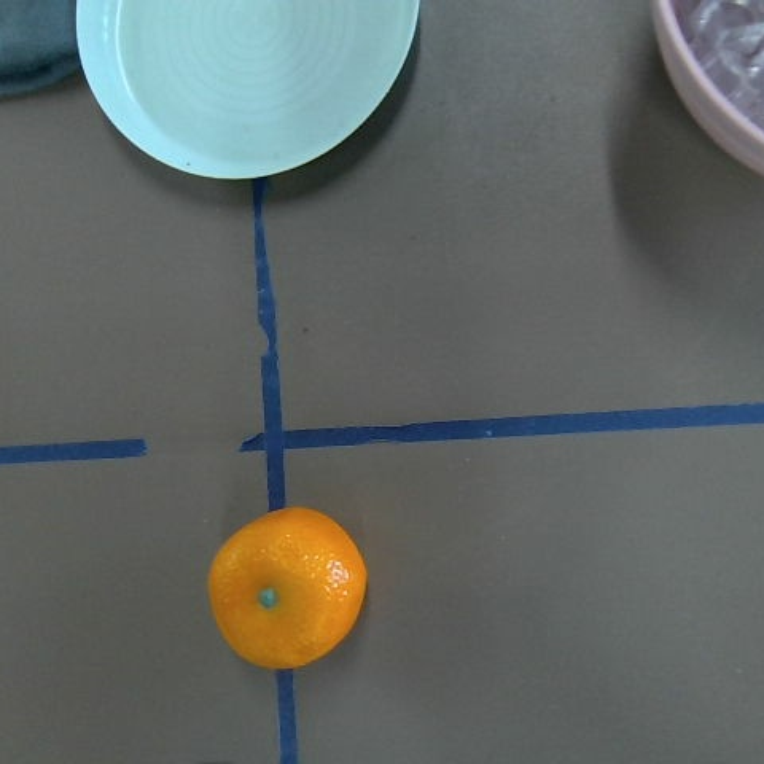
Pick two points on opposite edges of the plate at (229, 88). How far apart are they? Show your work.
Physical span ≈ 16.1 cm
Endpoints: (91, 89), (389, 89)
Span in pixels = 389 - 91 = 298 px
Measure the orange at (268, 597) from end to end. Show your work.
Physical span ≈ 7.2 cm
Endpoints: (217, 623), (358, 553)
Span in pixels = √((358 - 217)² + (623 - 553)²) = 157 px
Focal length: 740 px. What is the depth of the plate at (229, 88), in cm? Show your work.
Depth = focal length · physical span / span in pixels = 740 · 16.1 / 298 = 40.0 cm
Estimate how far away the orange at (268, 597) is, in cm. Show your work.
Depth = focal length · physical span / span in pixels = 740 · 7.2 / 157 = 33.9 cm
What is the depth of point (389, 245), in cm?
38.7
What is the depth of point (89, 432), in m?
0.408
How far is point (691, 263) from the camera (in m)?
0.364
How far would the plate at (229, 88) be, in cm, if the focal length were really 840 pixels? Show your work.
Depth = focal length · physical span / span in pixels = 840 · 16.1 / 298 = 45.4 cm
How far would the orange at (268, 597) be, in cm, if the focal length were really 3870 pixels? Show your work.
Depth = focal length · physical span / span in pixels = 3870 · 7.2 / 157 = 177.5 cm
